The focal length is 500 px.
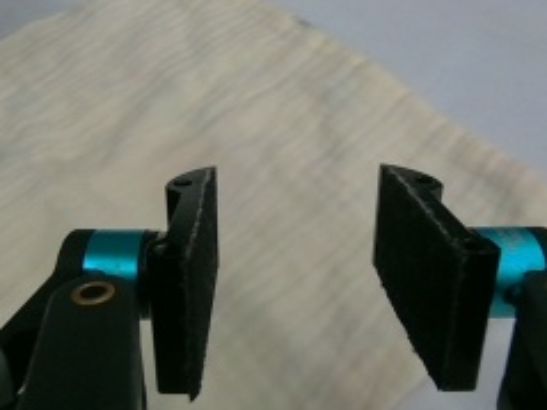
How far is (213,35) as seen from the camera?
276mm

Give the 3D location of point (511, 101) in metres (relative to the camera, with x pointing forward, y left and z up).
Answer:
(0.236, -0.111, 0.048)

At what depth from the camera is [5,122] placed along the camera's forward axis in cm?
24.6

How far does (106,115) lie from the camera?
0.805ft

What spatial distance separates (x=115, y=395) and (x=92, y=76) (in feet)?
0.800

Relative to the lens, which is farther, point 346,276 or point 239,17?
point 239,17

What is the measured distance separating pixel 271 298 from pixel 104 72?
160mm

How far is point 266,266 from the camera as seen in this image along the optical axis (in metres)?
0.195

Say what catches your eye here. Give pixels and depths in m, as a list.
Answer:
- cloth (46, 145): 0.236 m

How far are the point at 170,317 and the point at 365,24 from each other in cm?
24.1

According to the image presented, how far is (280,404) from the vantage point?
16.7 cm

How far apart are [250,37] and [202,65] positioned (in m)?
0.033

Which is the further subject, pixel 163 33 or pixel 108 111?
pixel 163 33

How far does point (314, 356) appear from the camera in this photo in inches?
6.89

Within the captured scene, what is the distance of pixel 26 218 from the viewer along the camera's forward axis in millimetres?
213

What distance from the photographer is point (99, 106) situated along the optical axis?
24.9cm

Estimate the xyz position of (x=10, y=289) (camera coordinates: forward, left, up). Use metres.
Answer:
(0.194, 0.105, -0.034)
